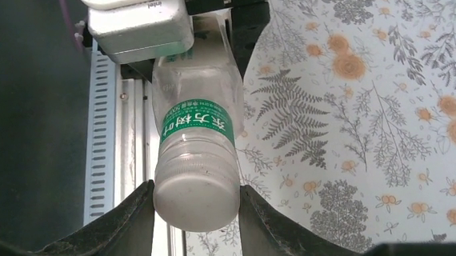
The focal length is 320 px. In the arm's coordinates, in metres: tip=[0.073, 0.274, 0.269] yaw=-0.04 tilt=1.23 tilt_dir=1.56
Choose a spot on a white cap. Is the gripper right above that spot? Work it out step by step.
White cap: at (197, 185)
Where the gripper would land: (197, 190)
Error right in the picture ≈ 0.000 m
Error up in the picture ≈ -0.002 m
Picture right, in the arm's axes = (cos(yaw), sin(yaw)) = (cos(-0.04), sin(-0.04)) = (0.999, -0.040)
Picture up, in the arm's axes = (-sin(yaw), cos(yaw)) = (0.040, 0.999)
Move = error right * picture right + error up * picture up = 0.000 * (0.999, -0.040) + (-0.002) * (0.040, 0.999) = (0.000, -0.002) m
Goal = tip + move = (0.073, 0.274) + (0.000, -0.002) = (0.073, 0.272) m
Distance to move = sqrt(0.000^2 + (-0.002)^2) = 0.002 m
Lined up (within 0.02 m)? 0.002 < 0.02, so yes
